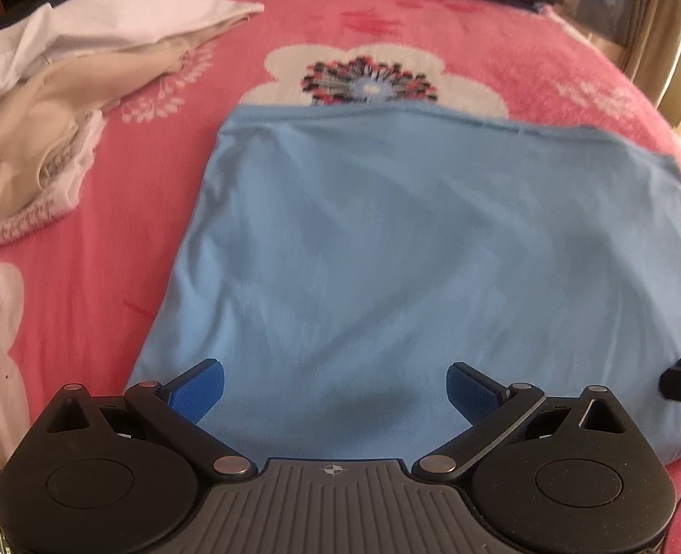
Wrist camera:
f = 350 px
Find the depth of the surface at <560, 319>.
about 7.1 inches
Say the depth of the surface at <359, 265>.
about 7.8 inches
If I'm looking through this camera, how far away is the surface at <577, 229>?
about 8.3 inches
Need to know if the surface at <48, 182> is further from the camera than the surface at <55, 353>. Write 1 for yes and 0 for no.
1
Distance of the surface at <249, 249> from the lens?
about 7.8 inches
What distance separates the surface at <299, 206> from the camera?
about 8.5 inches
